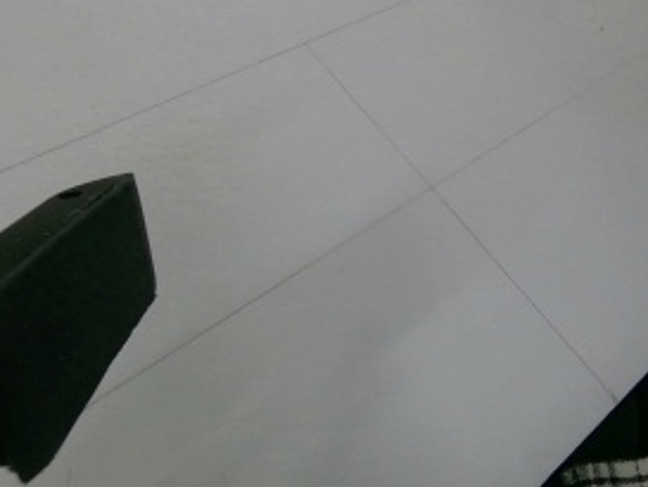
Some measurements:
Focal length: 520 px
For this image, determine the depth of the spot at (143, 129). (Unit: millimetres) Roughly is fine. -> About 211 mm.
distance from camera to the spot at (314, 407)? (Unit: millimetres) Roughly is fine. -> It's about 169 mm away.
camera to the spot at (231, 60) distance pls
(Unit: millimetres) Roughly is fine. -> 231 mm.
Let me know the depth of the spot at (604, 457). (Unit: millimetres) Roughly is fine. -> I'd say 203 mm.
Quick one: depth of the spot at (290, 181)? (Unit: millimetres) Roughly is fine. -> 206 mm.
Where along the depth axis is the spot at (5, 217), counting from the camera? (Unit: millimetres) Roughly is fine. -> 189 mm from the camera.
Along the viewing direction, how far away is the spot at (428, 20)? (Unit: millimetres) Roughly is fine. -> 253 mm.
